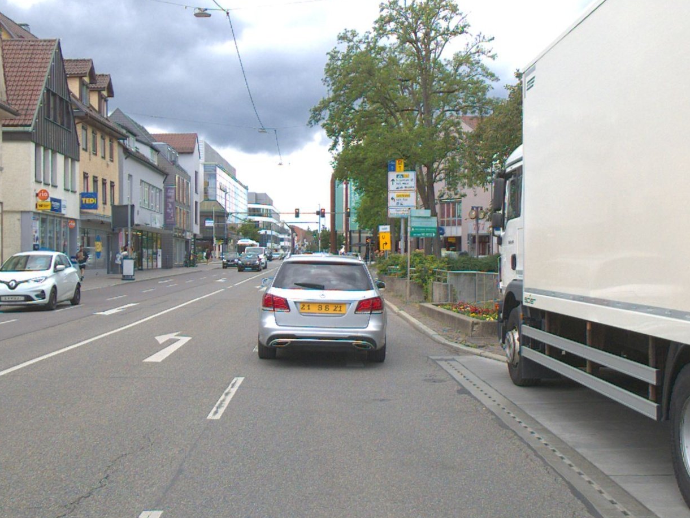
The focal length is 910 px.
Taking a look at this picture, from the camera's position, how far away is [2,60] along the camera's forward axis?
3736cm

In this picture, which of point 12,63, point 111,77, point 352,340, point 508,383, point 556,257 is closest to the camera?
point 556,257

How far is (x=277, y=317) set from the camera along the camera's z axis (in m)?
12.0

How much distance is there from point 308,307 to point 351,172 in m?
46.7

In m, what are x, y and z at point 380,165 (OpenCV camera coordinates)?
(2.01, -5.05, 51.84)

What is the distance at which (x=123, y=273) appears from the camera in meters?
53.4

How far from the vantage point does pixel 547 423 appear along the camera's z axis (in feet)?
27.7

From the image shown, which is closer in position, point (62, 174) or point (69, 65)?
point (62, 174)

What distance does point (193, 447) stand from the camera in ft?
23.3

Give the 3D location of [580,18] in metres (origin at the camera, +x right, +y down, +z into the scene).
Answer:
(2.04, -1.98, 7.90)

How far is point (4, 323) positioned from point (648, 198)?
16.8 metres

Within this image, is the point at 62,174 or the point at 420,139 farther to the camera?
the point at 420,139

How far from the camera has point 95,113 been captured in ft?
183

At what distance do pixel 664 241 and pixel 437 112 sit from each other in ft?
160

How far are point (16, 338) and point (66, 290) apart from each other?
9.84 metres

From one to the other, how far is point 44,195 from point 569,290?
38.2m

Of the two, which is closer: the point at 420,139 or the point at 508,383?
the point at 508,383

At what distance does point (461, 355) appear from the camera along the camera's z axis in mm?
14293

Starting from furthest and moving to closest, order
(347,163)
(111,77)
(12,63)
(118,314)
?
(111,77) > (347,163) > (12,63) > (118,314)

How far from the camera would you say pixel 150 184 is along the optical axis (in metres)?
72.4

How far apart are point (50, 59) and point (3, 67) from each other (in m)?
8.18

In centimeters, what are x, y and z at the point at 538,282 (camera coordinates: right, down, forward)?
(201, 23, 949)

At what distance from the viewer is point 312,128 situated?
180 feet
